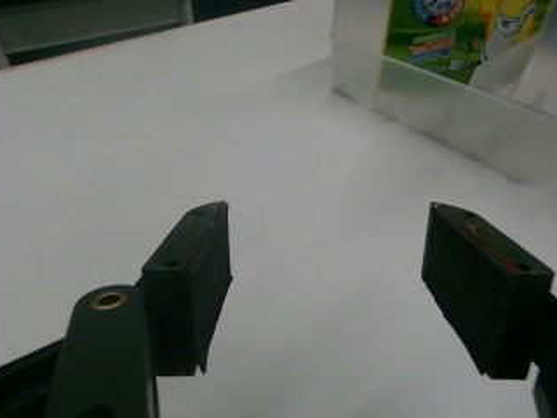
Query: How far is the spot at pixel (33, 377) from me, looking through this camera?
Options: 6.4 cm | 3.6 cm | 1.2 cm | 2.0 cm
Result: 6.4 cm
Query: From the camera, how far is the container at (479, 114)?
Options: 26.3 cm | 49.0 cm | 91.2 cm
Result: 26.3 cm
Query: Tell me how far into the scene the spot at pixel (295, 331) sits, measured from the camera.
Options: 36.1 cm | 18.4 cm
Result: 18.4 cm
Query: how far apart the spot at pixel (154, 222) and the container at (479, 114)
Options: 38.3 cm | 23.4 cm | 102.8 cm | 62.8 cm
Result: 23.4 cm
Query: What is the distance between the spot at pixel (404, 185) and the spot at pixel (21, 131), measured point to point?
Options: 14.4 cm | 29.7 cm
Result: 29.7 cm
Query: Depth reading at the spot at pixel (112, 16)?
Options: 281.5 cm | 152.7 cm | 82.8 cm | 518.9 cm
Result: 152.7 cm
